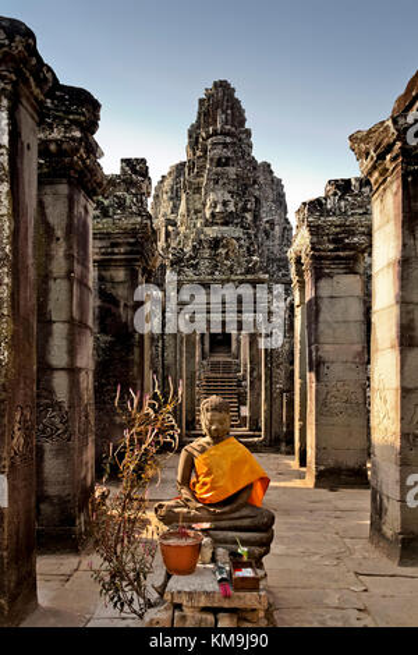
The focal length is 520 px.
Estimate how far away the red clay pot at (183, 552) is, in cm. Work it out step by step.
Edge pixels: (180, 528), (180, 575)
Physical span ~ 30.2 cm
Apparent span = 575 - 528 = 47 px
Distance from the camera = focal length * physical span / apparent span = 520 * 30.2 / 47 = 334.1 cm
